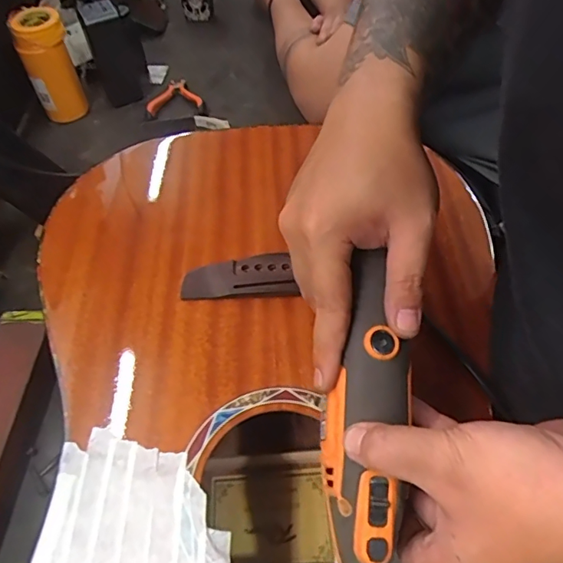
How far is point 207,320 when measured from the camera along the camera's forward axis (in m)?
0.373

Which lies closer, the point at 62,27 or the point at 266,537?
the point at 266,537

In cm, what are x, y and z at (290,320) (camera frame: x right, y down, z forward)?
(0.7, 2.9, 37.5)

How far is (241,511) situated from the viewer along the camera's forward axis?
0.398 meters

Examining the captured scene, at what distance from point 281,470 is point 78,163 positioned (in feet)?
1.793

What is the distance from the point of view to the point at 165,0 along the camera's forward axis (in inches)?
35.99

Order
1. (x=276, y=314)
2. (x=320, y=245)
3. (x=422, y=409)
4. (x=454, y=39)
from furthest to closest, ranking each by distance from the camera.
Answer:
(x=276, y=314) → (x=454, y=39) → (x=422, y=409) → (x=320, y=245)

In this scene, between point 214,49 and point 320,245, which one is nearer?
point 320,245

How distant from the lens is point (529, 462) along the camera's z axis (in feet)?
0.641

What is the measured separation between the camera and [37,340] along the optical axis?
1.544 ft

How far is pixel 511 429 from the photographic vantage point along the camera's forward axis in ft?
0.681

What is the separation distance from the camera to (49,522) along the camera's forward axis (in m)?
0.300

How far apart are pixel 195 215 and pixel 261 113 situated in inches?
14.28

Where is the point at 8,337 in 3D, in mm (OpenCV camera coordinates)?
(-268, 55, 483)

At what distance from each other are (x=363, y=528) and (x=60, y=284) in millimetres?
303

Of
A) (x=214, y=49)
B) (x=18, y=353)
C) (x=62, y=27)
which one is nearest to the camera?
(x=18, y=353)

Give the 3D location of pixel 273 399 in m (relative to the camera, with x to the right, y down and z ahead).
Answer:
(-0.006, 0.081, 0.338)

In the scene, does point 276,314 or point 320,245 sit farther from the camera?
point 276,314

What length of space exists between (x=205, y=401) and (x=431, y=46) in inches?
10.57

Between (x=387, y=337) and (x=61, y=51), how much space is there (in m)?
0.678

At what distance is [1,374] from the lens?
0.457 m

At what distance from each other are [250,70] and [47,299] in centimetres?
55.8

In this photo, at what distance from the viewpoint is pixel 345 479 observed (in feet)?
0.804
